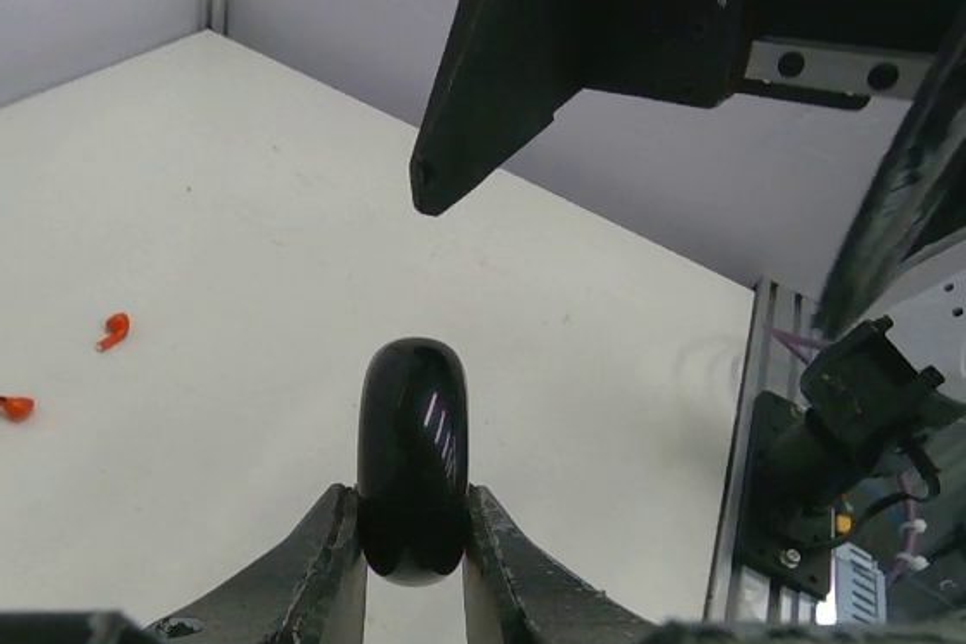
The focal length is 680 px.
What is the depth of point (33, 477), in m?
0.387
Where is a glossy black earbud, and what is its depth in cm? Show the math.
Position in the image: (411, 453)
Endpoints: (413, 339), (413, 584)
Size in the image = 584 - 339 = 245 px
True size ~ 4.7 cm
Depth = focal length * true size / size in the image = 680 * 4.7 / 245 = 13.0 cm
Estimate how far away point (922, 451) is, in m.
0.430
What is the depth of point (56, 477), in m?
0.390
